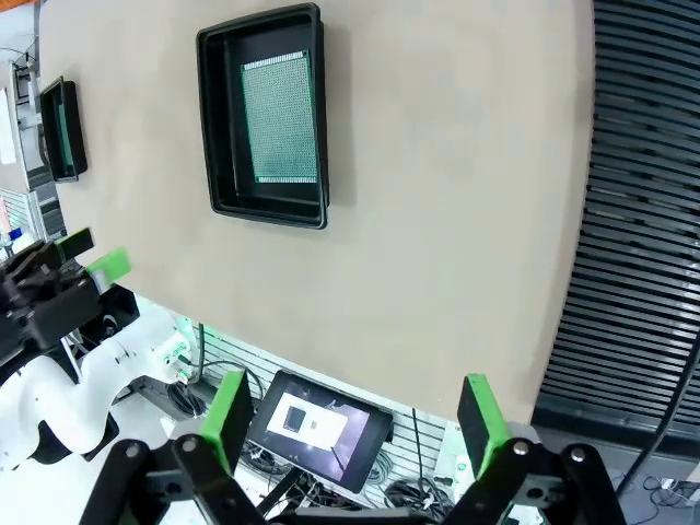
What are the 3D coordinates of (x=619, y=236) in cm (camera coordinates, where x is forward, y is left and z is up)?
(22.1, -18.3, 2.5)

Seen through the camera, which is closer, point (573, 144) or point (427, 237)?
point (573, 144)

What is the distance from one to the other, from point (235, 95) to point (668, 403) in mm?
490

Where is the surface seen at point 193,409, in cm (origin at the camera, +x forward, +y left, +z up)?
(100.3, 44.1, -38.6)

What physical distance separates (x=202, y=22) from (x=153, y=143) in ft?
0.58

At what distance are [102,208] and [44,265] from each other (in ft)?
1.16

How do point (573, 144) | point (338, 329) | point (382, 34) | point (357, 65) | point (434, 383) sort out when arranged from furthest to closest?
point (338, 329), point (434, 383), point (357, 65), point (382, 34), point (573, 144)

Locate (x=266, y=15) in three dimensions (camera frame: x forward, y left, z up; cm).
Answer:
(27.1, 6.8, 21.3)

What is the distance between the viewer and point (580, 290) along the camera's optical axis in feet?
0.82

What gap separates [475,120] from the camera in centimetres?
26.1

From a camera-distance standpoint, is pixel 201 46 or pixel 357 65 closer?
pixel 357 65

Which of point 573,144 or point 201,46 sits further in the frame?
point 201,46

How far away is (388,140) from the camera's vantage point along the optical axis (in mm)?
301

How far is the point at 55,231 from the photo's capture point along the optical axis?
4.831ft

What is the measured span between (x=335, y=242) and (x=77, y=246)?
0.849 ft

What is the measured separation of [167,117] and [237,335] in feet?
0.98

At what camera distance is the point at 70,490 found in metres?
1.62

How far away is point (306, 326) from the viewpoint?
0.44 m

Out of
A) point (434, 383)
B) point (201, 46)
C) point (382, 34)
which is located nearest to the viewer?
point (382, 34)

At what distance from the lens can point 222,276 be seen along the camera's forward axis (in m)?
0.48

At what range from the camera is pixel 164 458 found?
8.8cm

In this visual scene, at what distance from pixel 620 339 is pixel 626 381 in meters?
0.04

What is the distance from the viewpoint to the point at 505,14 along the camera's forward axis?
213mm
